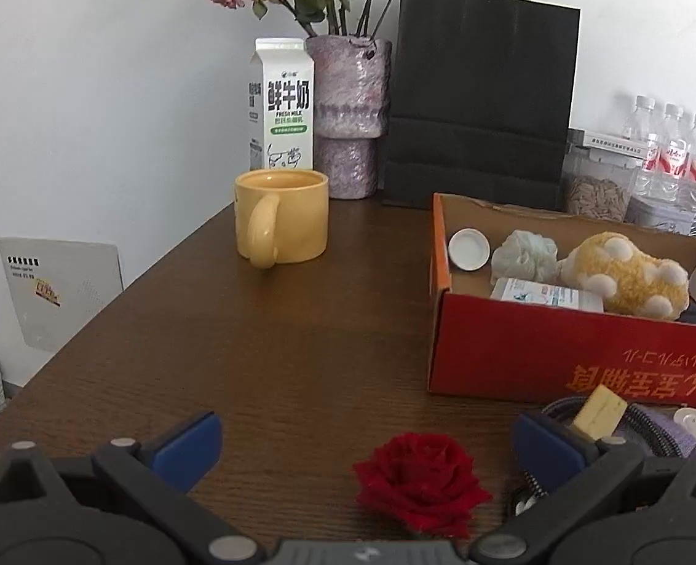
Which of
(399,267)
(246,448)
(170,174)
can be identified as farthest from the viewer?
(170,174)

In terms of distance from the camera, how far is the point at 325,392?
27.6cm

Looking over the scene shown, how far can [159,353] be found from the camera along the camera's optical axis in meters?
0.305

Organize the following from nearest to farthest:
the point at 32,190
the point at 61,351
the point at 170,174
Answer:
the point at 61,351 → the point at 170,174 → the point at 32,190

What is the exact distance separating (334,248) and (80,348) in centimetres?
28.1

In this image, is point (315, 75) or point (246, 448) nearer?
point (246, 448)

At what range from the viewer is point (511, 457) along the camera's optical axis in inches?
8.89

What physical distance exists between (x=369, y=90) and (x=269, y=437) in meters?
0.505

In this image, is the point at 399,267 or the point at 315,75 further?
the point at 315,75

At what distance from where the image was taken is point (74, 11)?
2.258 ft

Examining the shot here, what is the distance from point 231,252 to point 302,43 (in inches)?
12.64

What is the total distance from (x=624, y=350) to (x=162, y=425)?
0.900 ft

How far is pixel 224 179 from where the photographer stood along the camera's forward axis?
2.618ft

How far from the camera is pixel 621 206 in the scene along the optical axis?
0.594m

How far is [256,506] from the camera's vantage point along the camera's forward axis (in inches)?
7.71

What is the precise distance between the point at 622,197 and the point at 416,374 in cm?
50.2

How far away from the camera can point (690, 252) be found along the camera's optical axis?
1.346 feet

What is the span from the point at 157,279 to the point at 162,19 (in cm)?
56.9

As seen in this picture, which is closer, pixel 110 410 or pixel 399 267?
pixel 110 410

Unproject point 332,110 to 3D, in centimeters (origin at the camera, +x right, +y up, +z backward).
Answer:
(-2.3, 23.7, -60.3)

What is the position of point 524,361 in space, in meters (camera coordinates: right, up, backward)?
(0.103, -0.045, -0.251)

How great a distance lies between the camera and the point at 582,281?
0.322m

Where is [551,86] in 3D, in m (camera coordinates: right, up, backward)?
(0.277, 0.273, -0.548)
